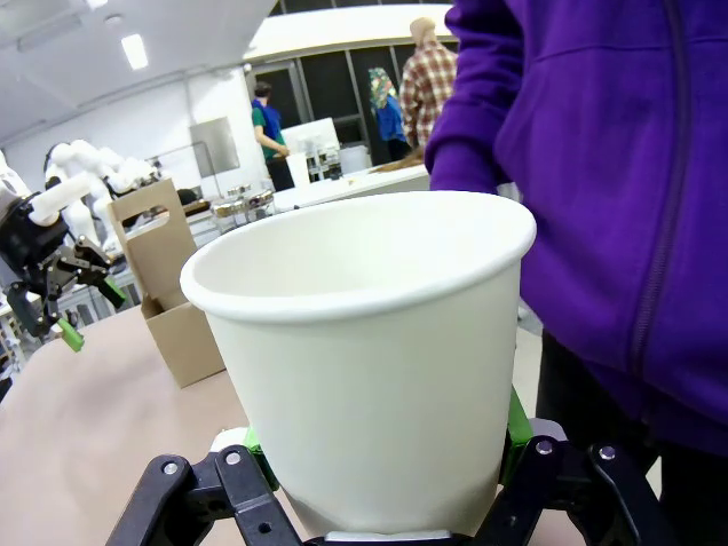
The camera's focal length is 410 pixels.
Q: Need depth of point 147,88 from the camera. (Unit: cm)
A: 512
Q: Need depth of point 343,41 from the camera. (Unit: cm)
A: 578
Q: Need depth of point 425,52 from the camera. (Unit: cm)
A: 212
